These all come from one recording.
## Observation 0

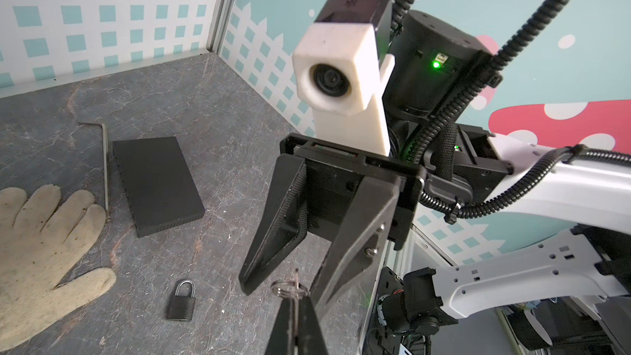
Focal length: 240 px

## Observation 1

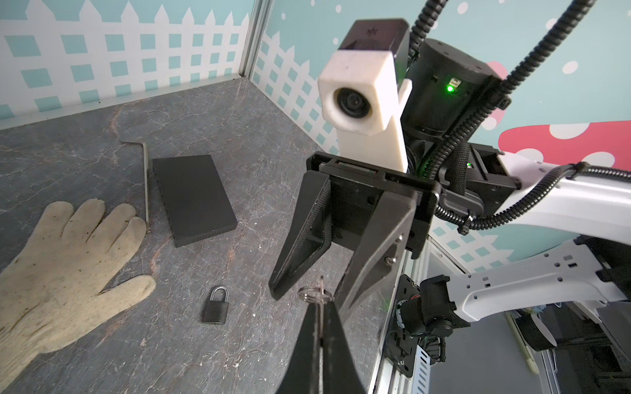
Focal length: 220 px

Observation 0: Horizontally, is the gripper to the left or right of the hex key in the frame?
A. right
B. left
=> A
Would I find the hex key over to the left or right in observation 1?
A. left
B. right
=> A
